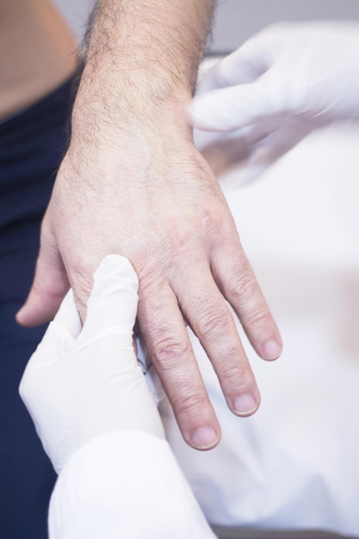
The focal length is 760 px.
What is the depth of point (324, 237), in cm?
54.9
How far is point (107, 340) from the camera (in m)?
0.430
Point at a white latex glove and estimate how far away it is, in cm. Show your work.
Location: (90, 368)
Endpoints: (58, 472), (120, 257)
Span in pixels = √((120 − 58)² + (472 − 257)²) = 224 px
True span ≈ 12.5 cm
Depth = focal length × true span / span in pixels = 760 × 12.5 / 224 = 42.4 cm
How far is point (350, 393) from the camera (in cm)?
46.9
